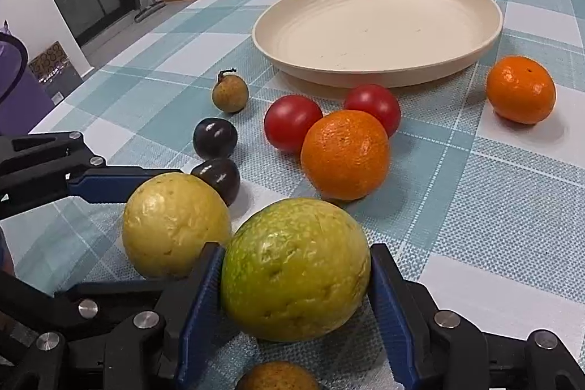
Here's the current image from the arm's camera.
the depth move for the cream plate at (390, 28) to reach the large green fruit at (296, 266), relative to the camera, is closer
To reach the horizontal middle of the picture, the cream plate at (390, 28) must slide left.
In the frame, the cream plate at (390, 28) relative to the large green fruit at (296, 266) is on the right.
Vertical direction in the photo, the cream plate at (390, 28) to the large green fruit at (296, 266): down.
